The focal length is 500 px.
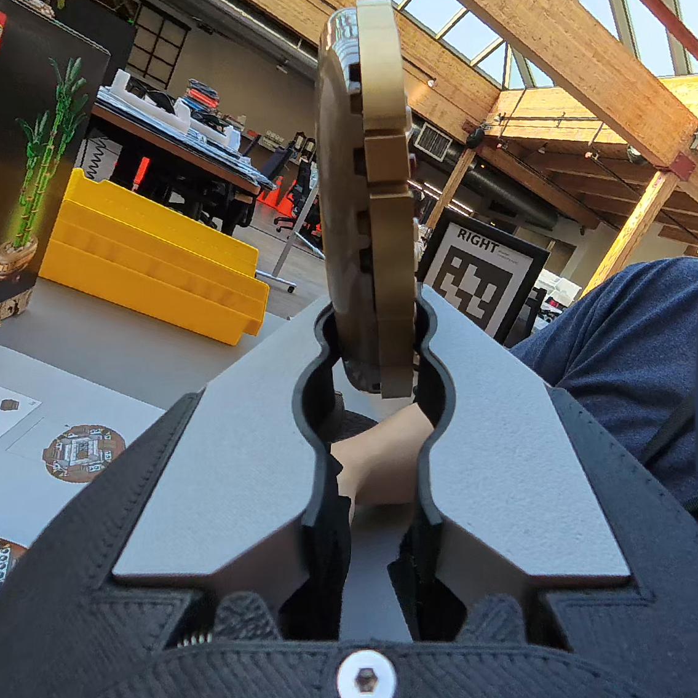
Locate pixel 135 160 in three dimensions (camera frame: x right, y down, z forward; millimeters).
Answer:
(-728, -654, 1763)

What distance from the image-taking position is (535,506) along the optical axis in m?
0.071

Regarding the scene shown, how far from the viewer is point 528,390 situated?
3.62 inches

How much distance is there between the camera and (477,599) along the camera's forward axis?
0.229ft

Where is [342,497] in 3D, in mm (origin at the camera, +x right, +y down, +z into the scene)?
(-2, 125, 422)

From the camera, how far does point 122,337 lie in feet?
1.867

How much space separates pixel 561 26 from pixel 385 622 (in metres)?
5.489

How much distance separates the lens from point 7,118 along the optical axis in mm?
360

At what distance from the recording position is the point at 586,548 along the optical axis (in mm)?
65

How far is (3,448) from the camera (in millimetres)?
350

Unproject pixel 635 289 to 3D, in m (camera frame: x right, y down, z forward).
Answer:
(0.285, -0.058, 0.468)

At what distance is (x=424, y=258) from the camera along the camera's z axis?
1.096m

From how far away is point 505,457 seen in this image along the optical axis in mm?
80

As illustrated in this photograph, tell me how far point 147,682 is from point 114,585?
1.7 cm
